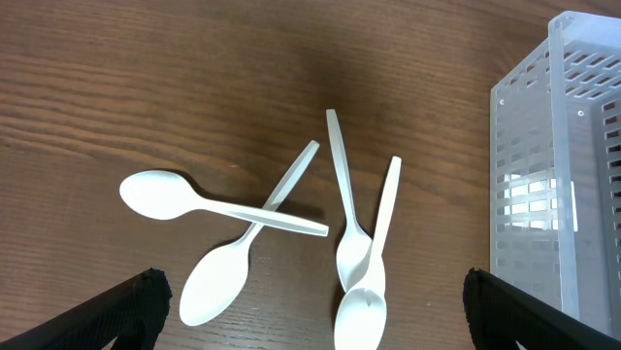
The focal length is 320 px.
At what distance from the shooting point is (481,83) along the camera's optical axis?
29.8cm

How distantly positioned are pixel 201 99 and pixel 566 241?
27.9cm

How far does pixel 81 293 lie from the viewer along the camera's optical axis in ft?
0.761

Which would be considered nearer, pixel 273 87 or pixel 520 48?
pixel 273 87

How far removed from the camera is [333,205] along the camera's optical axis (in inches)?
10.30

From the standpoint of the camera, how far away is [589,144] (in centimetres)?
29.0

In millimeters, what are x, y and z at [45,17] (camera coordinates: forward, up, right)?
(272, 137, -234)

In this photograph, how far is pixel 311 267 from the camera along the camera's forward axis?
0.250m

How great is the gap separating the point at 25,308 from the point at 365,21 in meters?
0.362

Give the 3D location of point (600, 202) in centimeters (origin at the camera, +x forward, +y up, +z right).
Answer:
(28.0, -2.4, 25.8)

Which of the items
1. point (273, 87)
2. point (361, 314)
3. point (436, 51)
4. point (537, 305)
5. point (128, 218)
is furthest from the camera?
point (436, 51)

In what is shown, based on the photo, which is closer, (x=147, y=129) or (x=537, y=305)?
(x=537, y=305)

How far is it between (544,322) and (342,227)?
0.197 metres

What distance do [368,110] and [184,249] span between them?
0.192 metres

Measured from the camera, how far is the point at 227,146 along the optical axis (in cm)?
26.4

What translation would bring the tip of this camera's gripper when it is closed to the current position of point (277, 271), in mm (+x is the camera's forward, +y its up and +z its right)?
(152, -41, -26)

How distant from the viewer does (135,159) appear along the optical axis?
10.03 inches

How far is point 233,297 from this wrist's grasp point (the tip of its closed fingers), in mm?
157

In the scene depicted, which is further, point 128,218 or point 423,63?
point 423,63

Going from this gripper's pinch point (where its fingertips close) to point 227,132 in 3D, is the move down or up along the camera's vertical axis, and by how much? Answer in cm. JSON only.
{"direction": "up", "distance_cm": 7.0}

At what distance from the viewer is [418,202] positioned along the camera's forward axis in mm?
269

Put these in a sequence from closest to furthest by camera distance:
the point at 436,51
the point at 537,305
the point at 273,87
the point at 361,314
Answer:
the point at 537,305 < the point at 361,314 < the point at 273,87 < the point at 436,51

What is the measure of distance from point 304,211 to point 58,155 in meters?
0.202

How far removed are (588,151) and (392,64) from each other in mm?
199

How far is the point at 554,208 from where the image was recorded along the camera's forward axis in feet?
0.630

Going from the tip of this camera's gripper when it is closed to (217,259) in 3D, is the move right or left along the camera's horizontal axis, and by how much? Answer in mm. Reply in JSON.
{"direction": "left", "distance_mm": 71}

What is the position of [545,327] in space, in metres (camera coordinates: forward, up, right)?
(0.062, -0.030, 0.047)
